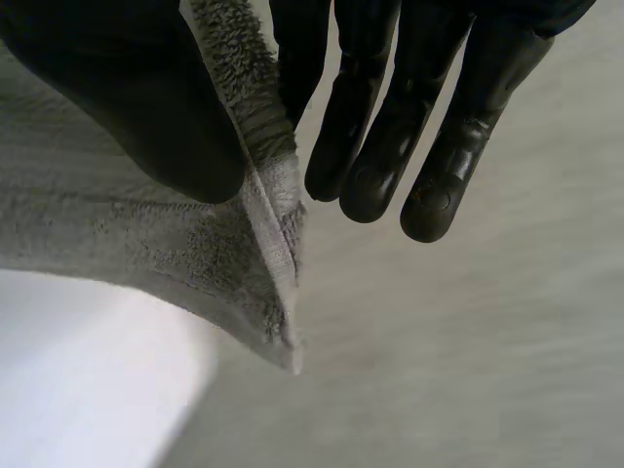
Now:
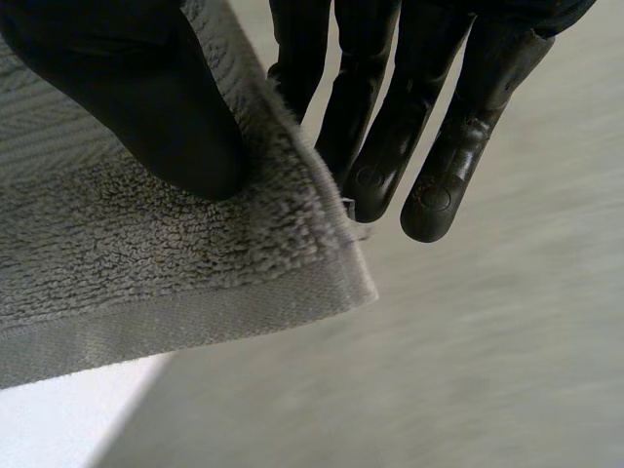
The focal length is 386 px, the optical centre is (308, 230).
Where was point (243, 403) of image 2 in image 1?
[275, 435]
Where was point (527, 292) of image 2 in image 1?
[579, 327]
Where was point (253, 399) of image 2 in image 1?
[285, 432]
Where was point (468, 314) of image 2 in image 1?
[513, 349]
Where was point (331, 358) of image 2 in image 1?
[365, 392]
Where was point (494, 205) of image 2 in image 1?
[540, 234]
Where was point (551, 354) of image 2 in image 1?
[608, 395]
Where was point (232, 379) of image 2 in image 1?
[264, 411]
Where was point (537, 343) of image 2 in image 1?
[592, 383]
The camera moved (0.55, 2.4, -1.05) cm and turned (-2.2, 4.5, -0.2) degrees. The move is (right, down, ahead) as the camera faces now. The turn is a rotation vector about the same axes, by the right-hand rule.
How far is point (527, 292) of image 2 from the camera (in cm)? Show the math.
Match in image 1: (579, 327)
Lens distortion: small
Without the rotation = (579, 327) rotated by (2.2, -4.5, 0.2) degrees = (534, 308)
Disparity in y = 308 - 292 = 16 px
Pixels from centre = 308 - 230 = 78 px
Depth = (focal length * move down - pixels from centre * move ahead) / disparity = (386 * 2.4 - 78 * (-1.05)) / 16 = (926.4 - (-81.9)) / 16 = 1008.3 / 16 = 63.0 cm
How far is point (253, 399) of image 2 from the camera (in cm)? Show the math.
Match in image 1: (285, 432)
Lens distortion: small
Without the rotation = (285, 432) rotated by (2.2, -4.5, 0.2) degrees = (254, 415)
Disparity in y = 415 - 399 = 16 px
Pixels from centre = 415 - 230 = 185 px
Depth = (focal length * move down - pixels from centre * move ahead) / disparity = (386 * 2.4 - 185 * (-1.05)) / 16 = (926.4 - (-194.25)) / 16 = 1120.65 / 16 = 70.0 cm
